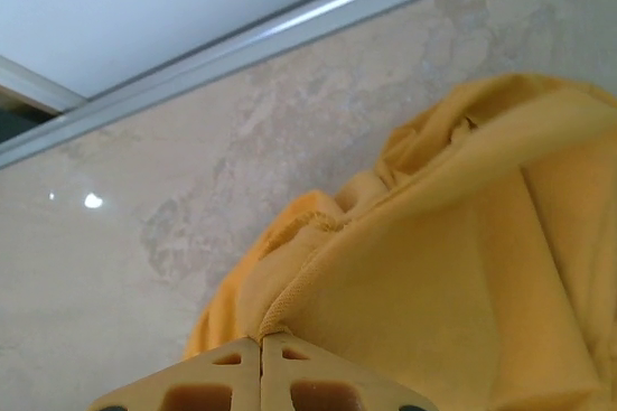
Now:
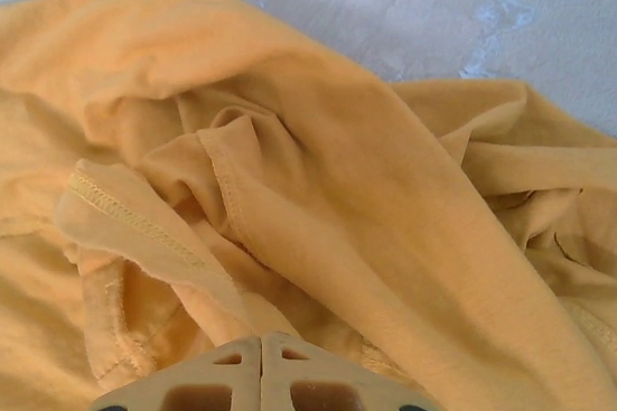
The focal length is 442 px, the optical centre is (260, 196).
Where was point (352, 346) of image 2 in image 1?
out of view
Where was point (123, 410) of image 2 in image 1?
on the gripper
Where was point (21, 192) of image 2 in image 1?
hidden
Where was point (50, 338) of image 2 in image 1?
out of view
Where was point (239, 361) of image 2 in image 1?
on the gripper
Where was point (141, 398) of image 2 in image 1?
on the gripper
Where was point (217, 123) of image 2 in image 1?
hidden
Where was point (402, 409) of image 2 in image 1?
on the gripper
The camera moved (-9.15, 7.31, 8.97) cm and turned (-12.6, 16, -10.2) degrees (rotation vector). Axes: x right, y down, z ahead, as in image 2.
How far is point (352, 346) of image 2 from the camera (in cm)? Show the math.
Same point in image 1: out of view, so can't triangulate
Estimated depth ≈ 19.9 cm
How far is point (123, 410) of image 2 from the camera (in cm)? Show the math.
Same point in image 1: it moves with the camera, so can't triangulate
Estimated depth ≈ 6.3 cm
